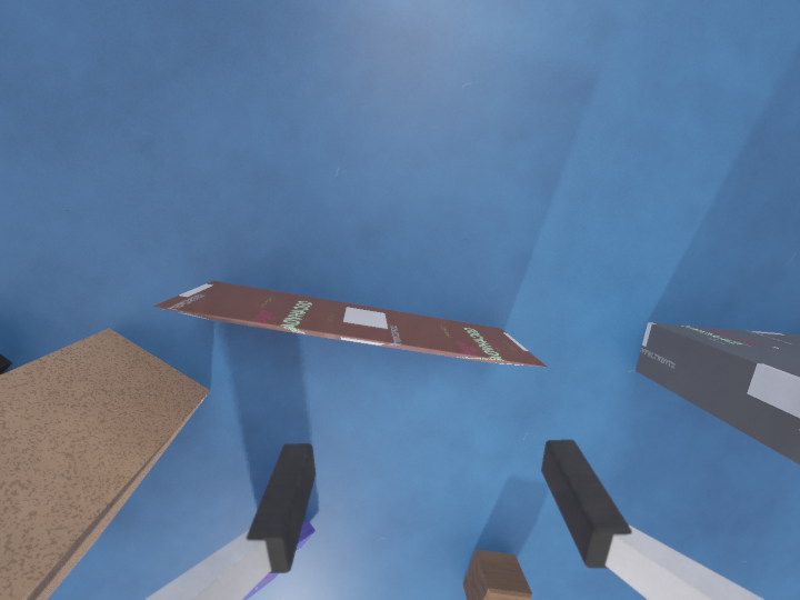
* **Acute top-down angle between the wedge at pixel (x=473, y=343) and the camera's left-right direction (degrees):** 11 deg
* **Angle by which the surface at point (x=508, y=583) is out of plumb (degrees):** 0 deg
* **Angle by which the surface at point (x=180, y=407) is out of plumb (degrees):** 0 deg
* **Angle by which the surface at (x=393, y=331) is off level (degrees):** 90 deg
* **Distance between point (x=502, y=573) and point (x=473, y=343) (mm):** 161 mm
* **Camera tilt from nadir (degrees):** 14 deg
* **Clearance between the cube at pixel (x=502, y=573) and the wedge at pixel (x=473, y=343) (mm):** 127 mm
